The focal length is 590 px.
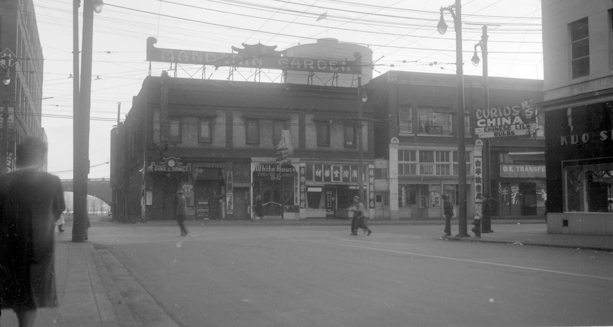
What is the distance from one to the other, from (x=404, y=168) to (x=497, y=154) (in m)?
7.89

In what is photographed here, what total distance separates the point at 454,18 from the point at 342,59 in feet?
84.2

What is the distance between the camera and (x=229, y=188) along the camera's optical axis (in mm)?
40188

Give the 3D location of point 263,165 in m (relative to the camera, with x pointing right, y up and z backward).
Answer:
(-2.99, -0.16, -40.78)

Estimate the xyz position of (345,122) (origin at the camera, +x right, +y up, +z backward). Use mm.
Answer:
(2808, 2994, -42906)

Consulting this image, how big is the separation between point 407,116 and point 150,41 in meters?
19.3

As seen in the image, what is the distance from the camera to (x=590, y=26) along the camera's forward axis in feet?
59.5

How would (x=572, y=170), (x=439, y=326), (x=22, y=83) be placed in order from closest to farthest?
(x=439, y=326) → (x=22, y=83) → (x=572, y=170)

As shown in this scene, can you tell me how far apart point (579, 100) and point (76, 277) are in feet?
56.0

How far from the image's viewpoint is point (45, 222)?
5.10 meters

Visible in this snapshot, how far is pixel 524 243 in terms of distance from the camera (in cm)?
1747

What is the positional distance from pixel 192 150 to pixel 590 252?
2877 centimetres

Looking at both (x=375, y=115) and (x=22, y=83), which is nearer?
(x=22, y=83)

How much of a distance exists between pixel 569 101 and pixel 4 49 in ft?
56.5

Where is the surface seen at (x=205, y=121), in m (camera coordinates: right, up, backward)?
(-6.83, 2.80, -39.69)

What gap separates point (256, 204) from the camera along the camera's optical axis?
132ft

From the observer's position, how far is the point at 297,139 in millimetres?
41781

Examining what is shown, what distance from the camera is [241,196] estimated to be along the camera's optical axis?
40562mm

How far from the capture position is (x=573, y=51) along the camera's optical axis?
63.9 feet

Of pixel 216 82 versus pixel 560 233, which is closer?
pixel 560 233

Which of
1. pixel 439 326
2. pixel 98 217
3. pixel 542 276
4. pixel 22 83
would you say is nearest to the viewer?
pixel 439 326

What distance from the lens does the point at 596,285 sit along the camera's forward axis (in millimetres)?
8656

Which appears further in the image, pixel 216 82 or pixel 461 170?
pixel 216 82
